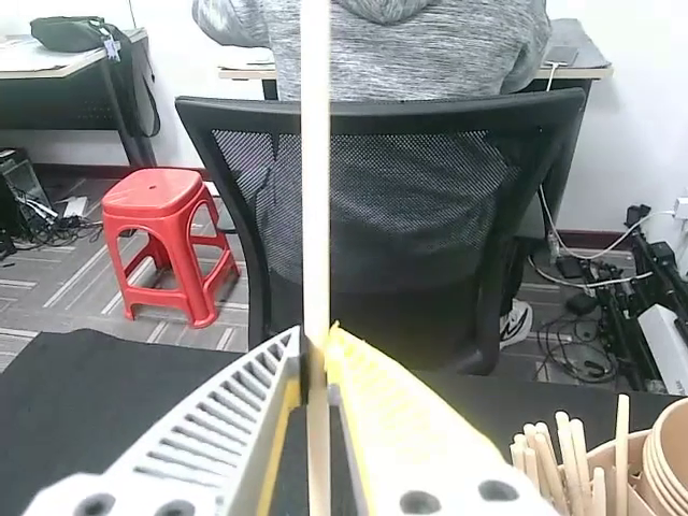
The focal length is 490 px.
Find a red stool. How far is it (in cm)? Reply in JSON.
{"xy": [156, 201], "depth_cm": 155.9}
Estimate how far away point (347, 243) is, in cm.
70.8
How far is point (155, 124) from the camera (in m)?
2.22
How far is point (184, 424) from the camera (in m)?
0.09
